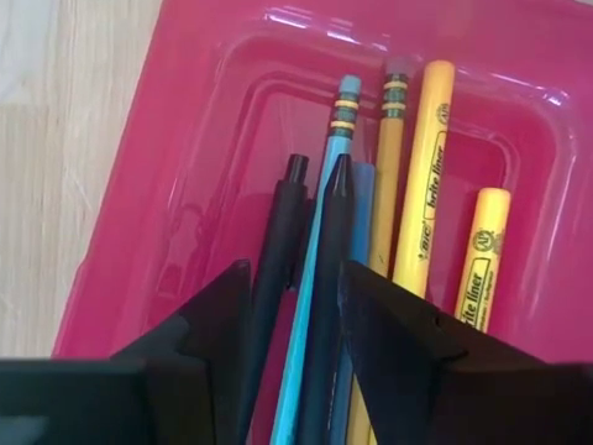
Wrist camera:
Up-down offset from the TCP line to the pencils at (421,173), per the wrist camera (inches)? A rough figure will do.
Answer:
1 in up.
How much further along its pointing direction must the tool tip go to reach the level of the pencils at (421,173) (inches)? A rough figure will do.
Answer:
1 in.
How far apart are the fingertips and the blue pencil at (339,136) (inches)? A rough figure will do.
Answer:
2 in.
How far is the translucent pink supply box at (197,161) from where the fingertips are (inches)? A rough figure will do.
Answer:
2 in.
